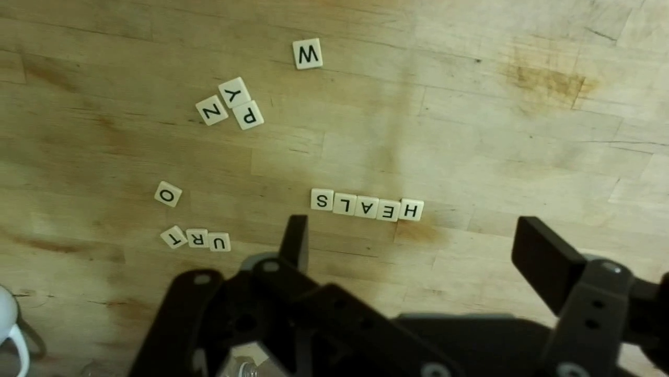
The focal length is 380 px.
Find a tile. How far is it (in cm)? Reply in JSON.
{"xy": [212, 111], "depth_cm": 29.1}
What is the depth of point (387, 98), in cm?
28.5
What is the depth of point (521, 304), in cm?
36.8
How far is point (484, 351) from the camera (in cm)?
8.5
